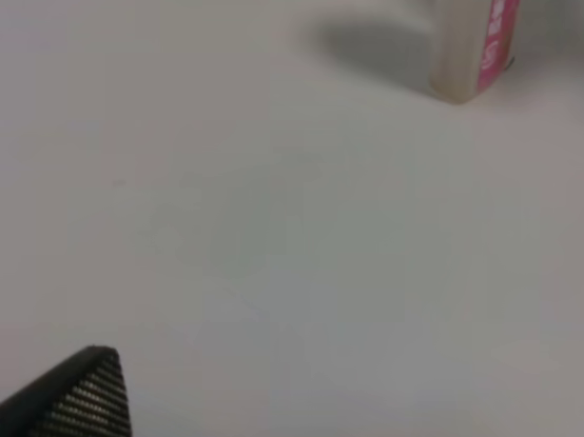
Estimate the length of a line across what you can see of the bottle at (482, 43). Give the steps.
Physical span ≈ 5.6 cm
Edges: (434, 40), (511, 45)
Span in the image = √((511 − 434)² + (45 − 40)²) = 77 px
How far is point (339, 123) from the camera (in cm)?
46.7
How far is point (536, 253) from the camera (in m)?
0.38
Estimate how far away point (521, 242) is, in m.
0.39
